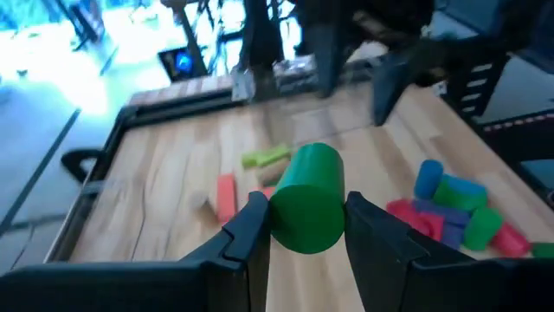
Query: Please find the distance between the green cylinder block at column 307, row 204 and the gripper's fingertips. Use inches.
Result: 0.4 inches
